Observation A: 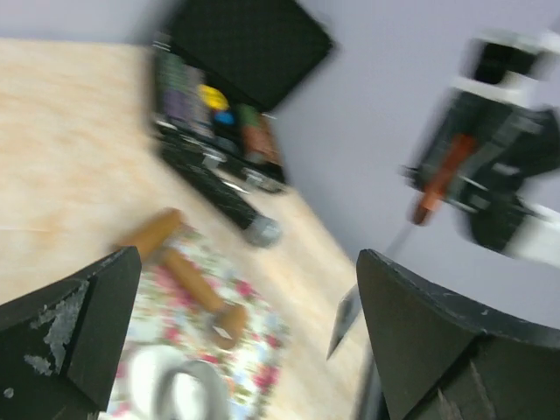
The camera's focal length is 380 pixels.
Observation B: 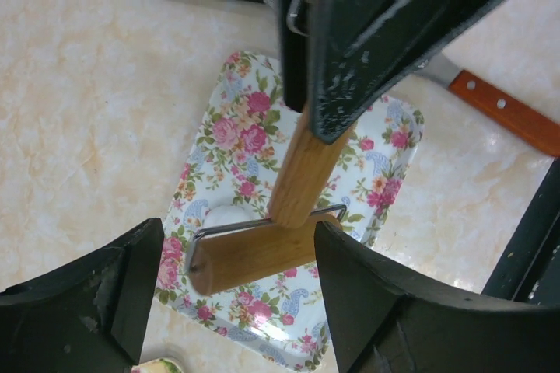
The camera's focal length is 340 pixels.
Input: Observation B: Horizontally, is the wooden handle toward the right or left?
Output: Right.
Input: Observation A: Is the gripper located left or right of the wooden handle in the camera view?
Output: Right.
